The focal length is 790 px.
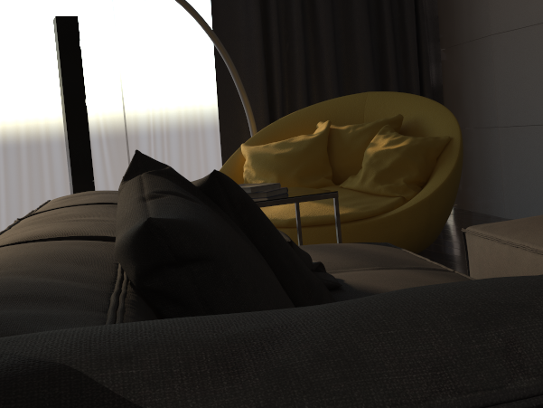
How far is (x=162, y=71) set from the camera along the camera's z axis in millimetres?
6193

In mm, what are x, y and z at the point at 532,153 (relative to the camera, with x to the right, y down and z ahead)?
(1835, -350, 5421)

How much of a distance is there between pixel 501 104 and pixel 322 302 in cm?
466

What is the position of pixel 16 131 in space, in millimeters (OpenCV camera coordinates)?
(-1672, -496, 5758)

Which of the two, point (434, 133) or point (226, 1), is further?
point (226, 1)

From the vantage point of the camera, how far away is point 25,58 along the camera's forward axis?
5803mm

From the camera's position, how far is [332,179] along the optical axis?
4.63 meters

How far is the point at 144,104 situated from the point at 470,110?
251cm

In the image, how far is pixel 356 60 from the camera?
6.43 metres

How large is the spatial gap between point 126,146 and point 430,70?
2.55 meters

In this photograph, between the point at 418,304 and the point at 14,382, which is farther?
the point at 418,304

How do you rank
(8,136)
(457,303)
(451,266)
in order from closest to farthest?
1. (457,303)
2. (451,266)
3. (8,136)

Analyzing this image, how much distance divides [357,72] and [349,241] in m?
2.81

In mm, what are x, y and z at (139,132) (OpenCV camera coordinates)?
(-950, -532, 6142)

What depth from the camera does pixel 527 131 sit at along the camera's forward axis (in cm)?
545

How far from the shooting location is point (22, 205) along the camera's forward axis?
19.1 feet

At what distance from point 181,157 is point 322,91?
1.20 meters

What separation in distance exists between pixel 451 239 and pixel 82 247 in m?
4.19

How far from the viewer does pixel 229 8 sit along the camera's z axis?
19.7 feet

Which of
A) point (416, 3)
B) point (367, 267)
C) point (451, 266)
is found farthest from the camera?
point (416, 3)

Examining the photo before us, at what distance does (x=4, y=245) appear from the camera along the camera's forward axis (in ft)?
4.40

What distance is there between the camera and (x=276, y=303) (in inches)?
41.2

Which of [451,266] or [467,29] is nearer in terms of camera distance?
[451,266]
